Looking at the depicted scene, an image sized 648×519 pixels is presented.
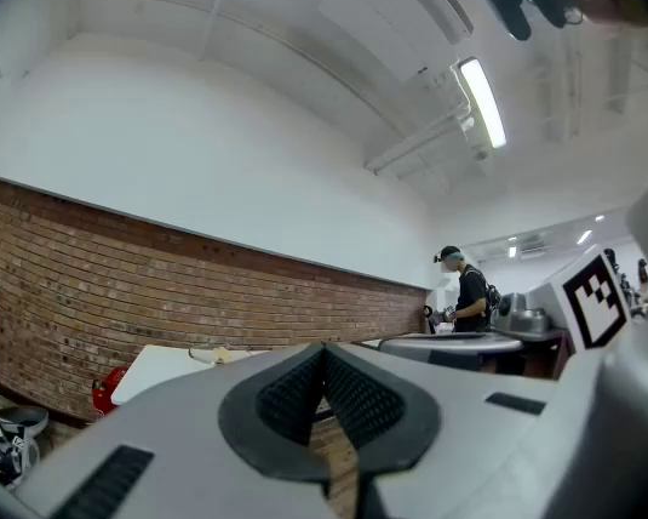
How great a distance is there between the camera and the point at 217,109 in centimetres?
108.7

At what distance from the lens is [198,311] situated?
1015mm

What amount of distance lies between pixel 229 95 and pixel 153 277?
1594mm

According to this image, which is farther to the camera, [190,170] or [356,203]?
[356,203]

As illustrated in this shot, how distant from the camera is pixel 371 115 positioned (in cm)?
183.2

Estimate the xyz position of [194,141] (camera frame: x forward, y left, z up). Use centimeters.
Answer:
(97.5, 90.2, 82.1)

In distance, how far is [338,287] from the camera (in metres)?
1.77

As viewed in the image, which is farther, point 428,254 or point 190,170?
point 428,254

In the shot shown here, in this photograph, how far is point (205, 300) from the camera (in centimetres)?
105.4

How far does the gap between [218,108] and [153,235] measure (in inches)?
43.98

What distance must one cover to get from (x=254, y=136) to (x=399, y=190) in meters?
2.25

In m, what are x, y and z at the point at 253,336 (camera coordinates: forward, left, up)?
(1.210, 0.499, -0.553)

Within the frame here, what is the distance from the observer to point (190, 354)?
0.66 m

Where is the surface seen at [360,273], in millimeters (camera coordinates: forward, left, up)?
(1811, -363, -141)

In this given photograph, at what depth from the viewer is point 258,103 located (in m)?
1.33

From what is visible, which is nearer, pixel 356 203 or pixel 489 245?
pixel 356 203

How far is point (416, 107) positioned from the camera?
1.68m

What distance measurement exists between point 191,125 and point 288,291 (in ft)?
4.85

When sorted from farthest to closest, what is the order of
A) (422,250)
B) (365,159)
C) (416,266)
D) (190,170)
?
(422,250) → (416,266) → (365,159) → (190,170)

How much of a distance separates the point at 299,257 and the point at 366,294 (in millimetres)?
989

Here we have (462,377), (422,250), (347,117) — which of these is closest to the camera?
(462,377)

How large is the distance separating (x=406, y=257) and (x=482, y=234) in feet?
5.71

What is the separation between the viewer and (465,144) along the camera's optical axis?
2.04m
